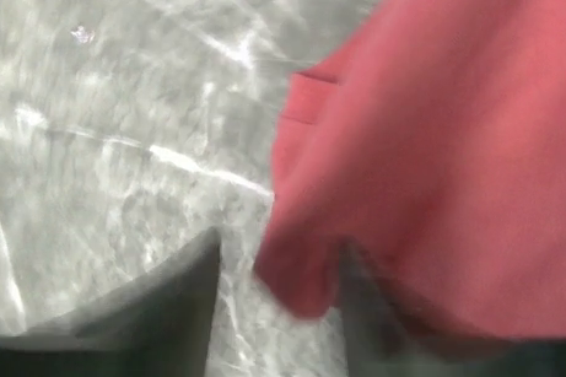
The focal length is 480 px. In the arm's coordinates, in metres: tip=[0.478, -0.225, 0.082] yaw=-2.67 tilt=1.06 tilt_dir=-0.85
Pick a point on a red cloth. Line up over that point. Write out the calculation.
Red cloth: at (494, 138)
Going straight down, the gripper lands at: (323, 245)
Offset right in the picture ≈ 0.062 m
Offset up in the picture ≈ 0.039 m
Picture right, in the arm's axes = (cos(yaw), sin(yaw)) = (cos(-2.67), sin(-2.67)) = (-0.891, -0.454)
Picture up, in the arm's axes = (-sin(yaw), cos(yaw)) = (0.454, -0.891)
Move = offset right × picture right + offset up × picture up = 0.062 × (-0.891, -0.454) + 0.039 × (0.454, -0.891) = (-0.038, -0.063) m
Target = tip + move = (0.478, -0.225) + (-0.038, -0.063) = (0.440, -0.288) m
Distance to move = √((-0.038)² + (-0.063)²) = 0.074 m
Lined up already (within 0.02 m)? 0.074 ≥ 0.02, so no
